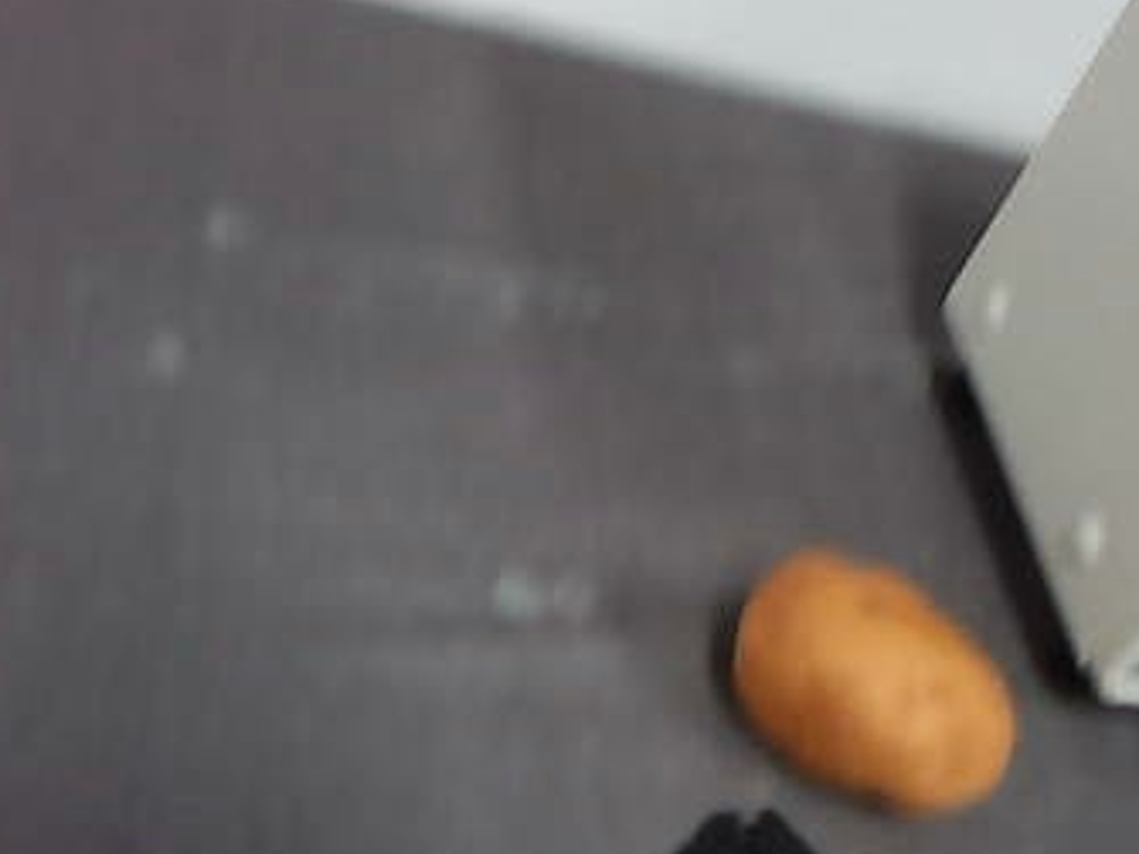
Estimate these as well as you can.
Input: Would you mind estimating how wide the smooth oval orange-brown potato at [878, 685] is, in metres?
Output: 0.091
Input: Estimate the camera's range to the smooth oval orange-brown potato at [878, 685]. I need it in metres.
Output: 0.453
